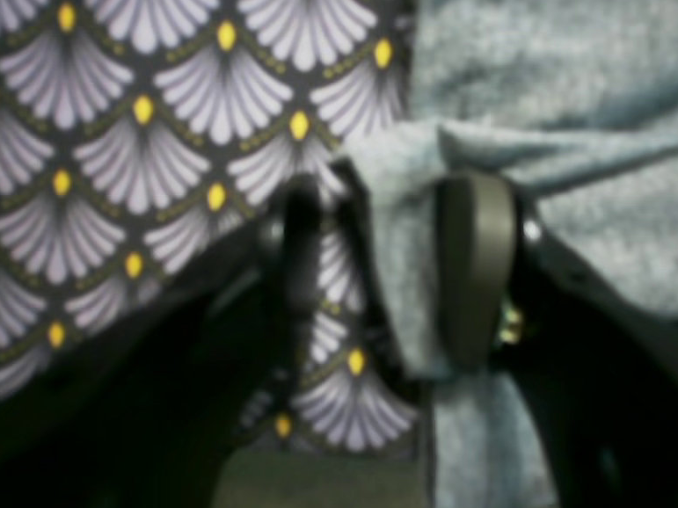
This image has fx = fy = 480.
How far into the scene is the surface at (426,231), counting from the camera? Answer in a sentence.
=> Looking through the camera, the surface at (426,231) is about 0.114 m away.
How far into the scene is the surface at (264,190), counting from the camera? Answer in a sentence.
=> Looking through the camera, the surface at (264,190) is about 0.141 m away.
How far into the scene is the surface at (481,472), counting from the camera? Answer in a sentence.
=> Looking through the camera, the surface at (481,472) is about 0.116 m away.
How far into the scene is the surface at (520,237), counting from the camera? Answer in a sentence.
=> Looking through the camera, the surface at (520,237) is about 0.091 m away.
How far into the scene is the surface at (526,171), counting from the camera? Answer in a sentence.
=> Looking through the camera, the surface at (526,171) is about 0.110 m away.
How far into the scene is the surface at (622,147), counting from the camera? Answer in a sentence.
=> Looking through the camera, the surface at (622,147) is about 0.106 m away.
